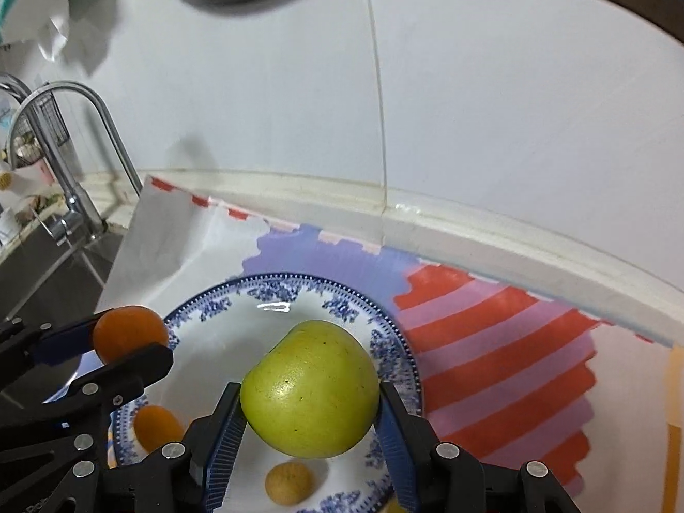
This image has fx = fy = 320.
Input: open gripper how much for the green apple? Give it in millimeters.
Output: 49 millimeters
